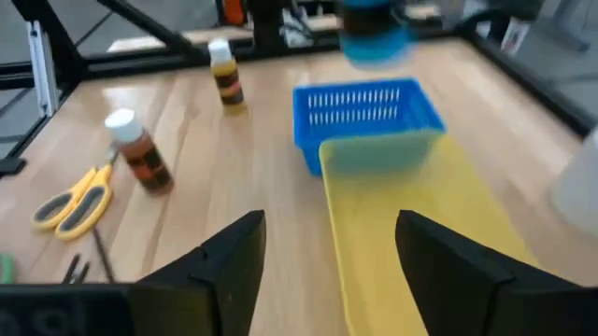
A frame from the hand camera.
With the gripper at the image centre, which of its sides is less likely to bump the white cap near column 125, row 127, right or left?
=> Right
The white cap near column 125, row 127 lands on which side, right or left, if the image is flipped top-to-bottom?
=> Left
